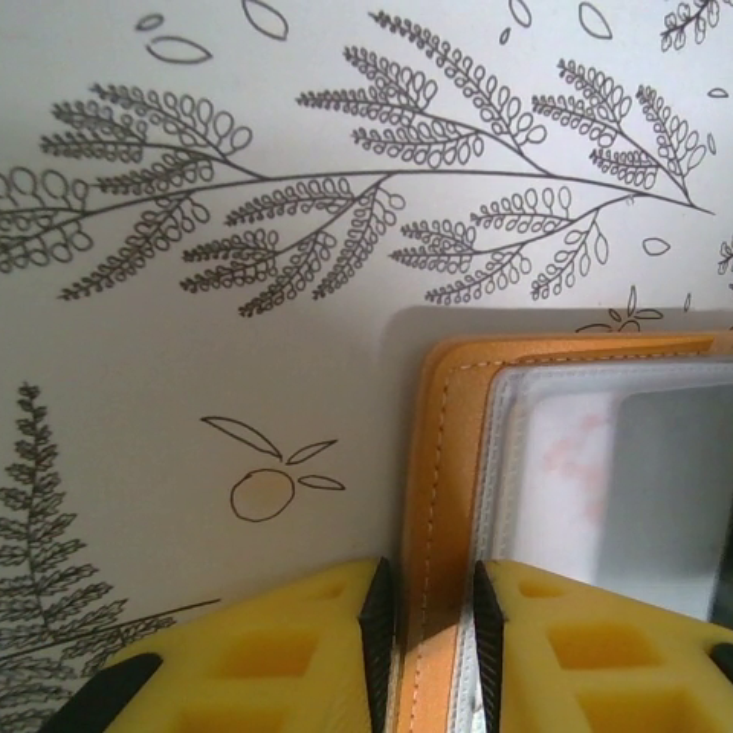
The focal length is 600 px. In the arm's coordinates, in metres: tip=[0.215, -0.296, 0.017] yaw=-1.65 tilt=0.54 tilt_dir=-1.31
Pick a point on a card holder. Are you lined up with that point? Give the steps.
Card holder: pixel (423, 460)
Spot straight below the gripper: (436, 585)
Offset right in the image ≈ -0.002 m
Offset up in the image ≈ 0.022 m
Image right, in the arm's axes = (cos(yaw), sin(yaw)) = (cos(-1.65), sin(-1.65)) = (-0.079, -0.997)
Image up, in the arm's axes = (-sin(yaw), cos(yaw)) = (0.997, -0.079)
Move = offset right × image right + offset up × image up = -0.002 × (-0.079, -0.997) + 0.022 × (0.997, -0.079) = (0.022, 0.000) m
Goal = tip + move = (0.215, -0.296) + (0.022, 0.000) = (0.237, -0.296) m
Length of the move = √(0.022² + 0.000²) = 0.022 m
Lined up (within 0.02 m)? 0.022 ≥ 0.02, so no
